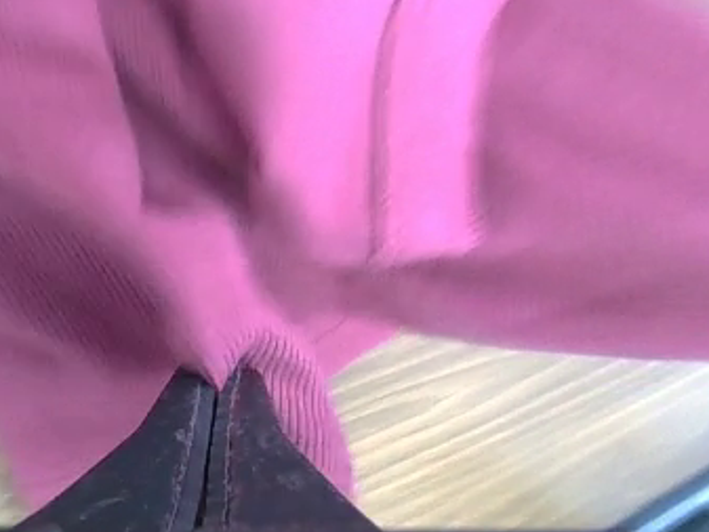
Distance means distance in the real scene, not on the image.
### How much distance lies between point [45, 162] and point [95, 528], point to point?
118 millimetres

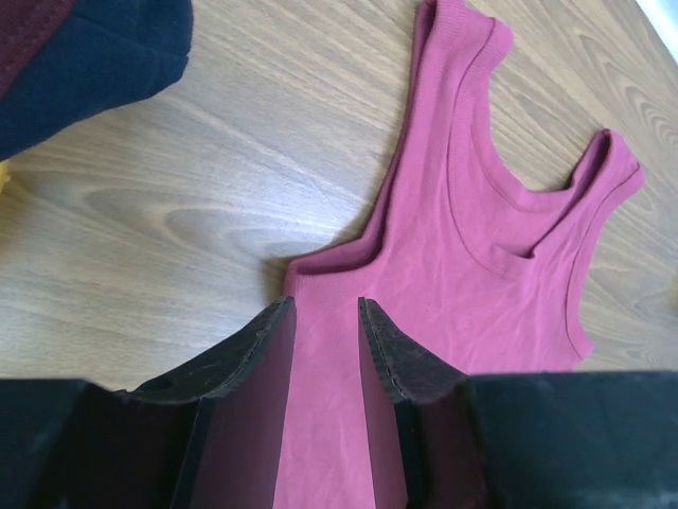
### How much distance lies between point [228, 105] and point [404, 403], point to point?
200 millimetres

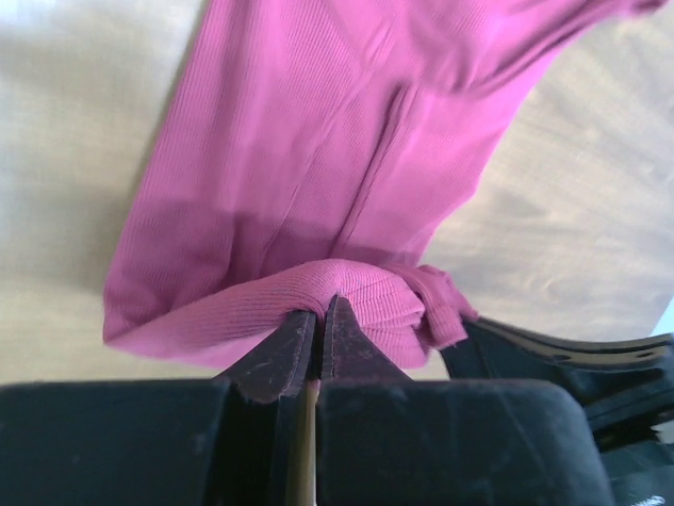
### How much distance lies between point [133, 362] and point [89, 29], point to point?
154 millimetres

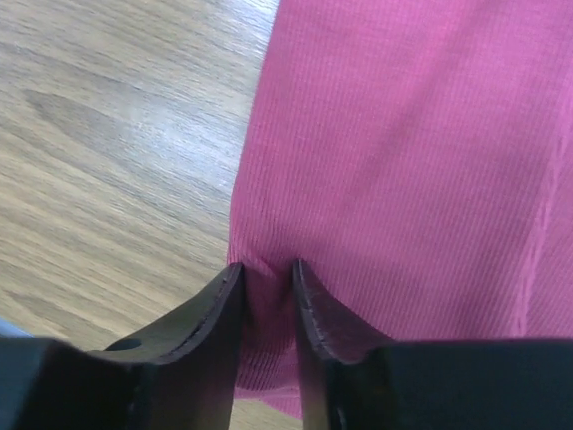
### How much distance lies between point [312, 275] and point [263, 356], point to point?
45 millimetres

